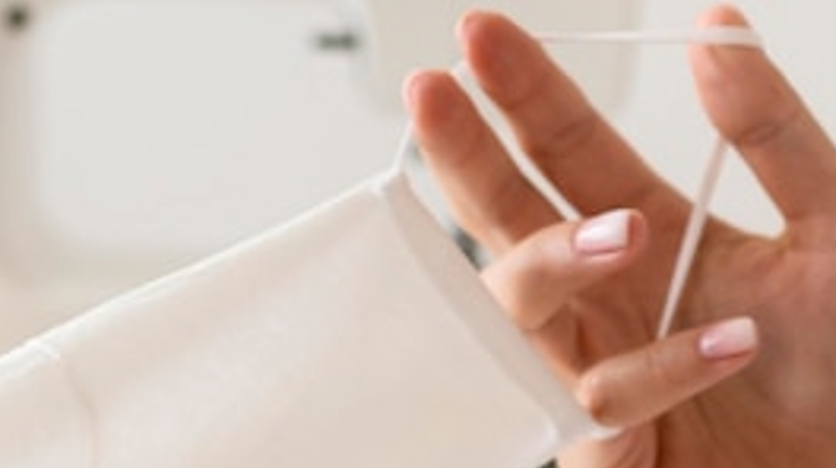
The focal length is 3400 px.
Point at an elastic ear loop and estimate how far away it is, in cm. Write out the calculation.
Location: (707, 166)
Edges: (619, 30), (676, 320)
Span in the image = √((676 − 619)² + (320 − 30)²) = 296 px
Real span ≈ 7.1 cm
Distance from the camera = focal length × real span ÷ span in the image = 3400 × 7.1 ÷ 296 = 81.6 cm
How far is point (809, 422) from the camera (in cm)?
87.1
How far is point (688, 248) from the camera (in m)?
0.851
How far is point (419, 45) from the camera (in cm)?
113.3
